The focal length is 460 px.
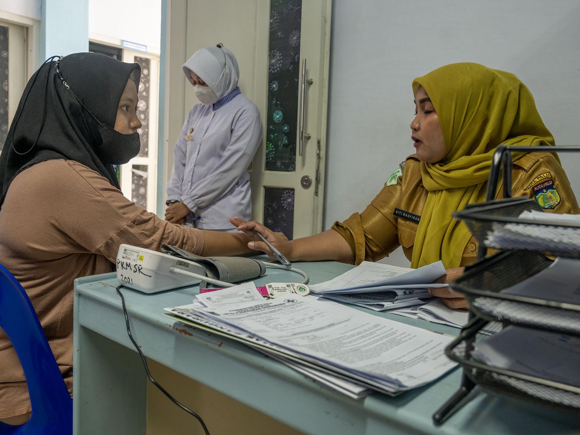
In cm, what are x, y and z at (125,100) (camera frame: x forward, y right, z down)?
(123, -45, -32)

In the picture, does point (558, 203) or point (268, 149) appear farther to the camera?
point (268, 149)

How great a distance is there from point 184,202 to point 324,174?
2.39 ft

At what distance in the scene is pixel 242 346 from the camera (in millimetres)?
587

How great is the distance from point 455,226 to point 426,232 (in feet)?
0.27

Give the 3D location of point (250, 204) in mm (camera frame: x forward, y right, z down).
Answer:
(2476, -213, -69)

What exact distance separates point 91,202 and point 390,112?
149 centimetres

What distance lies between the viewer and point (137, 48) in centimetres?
478

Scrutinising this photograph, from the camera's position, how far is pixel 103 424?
953 mm

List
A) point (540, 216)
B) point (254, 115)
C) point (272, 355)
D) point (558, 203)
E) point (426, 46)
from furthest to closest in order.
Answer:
1. point (254, 115)
2. point (426, 46)
3. point (558, 203)
4. point (272, 355)
5. point (540, 216)

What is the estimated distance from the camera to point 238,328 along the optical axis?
23.3 inches

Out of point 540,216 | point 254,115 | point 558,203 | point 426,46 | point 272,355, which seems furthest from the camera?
point 254,115

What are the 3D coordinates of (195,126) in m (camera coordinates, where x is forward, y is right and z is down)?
(2.49, -0.51, -0.50)

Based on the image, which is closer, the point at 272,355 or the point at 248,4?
the point at 272,355

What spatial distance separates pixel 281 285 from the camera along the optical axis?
2.73ft

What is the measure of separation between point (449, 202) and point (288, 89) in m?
1.32

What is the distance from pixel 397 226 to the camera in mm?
1444

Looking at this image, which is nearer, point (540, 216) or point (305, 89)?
point (540, 216)

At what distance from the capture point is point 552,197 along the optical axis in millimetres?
1112

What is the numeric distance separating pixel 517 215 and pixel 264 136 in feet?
6.86

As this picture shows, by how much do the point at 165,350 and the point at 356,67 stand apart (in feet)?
6.00

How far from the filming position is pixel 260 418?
1.05 m

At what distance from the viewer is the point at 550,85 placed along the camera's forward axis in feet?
5.52
